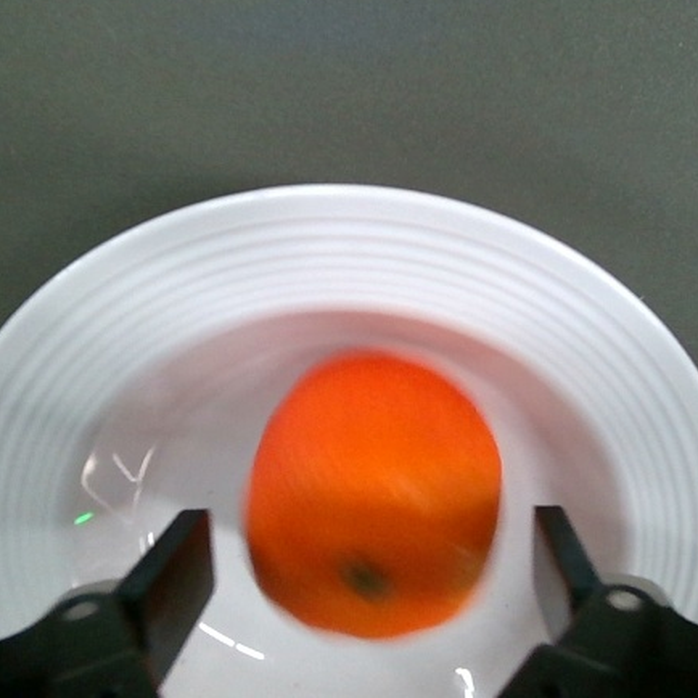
What side-to-side motion aligns the claw with the plate near (110, 412) in metres? Roughly is fine. Number only. Count right as positive. -0.07
In the wrist-mounted camera's frame, is an up or a down shift needed to point at the plate near (110, 412)? up
For the gripper to line up with the orange near (373, 488), what vertical move in the gripper frame is needed in metres? Roughly is fine. Number only. Count down as positive. -0.03
